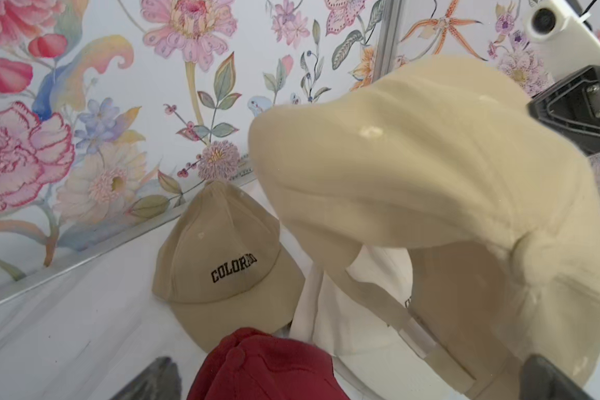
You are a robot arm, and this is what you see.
Input: From the camera's view, which way, right or left, would the gripper need to slide to meet the tan cap at [227, 276]?
Output: left
Input: If the tan cap at [227, 276] is the target, is a rightward correction in the camera view the wrong move?
Output: yes
